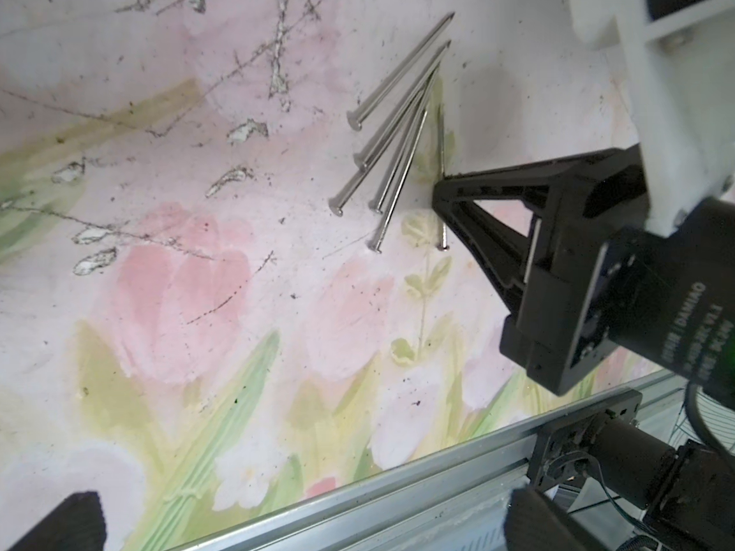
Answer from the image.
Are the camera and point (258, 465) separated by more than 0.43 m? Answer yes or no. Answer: no
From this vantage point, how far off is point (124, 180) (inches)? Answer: Somewhere near 5.5 in.
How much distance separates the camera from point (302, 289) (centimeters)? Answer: Approximately 20.5 cm.
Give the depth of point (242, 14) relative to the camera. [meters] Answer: Roughly 0.151 m.
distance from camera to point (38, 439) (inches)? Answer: 5.7 in or so.
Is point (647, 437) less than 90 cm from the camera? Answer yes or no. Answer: yes
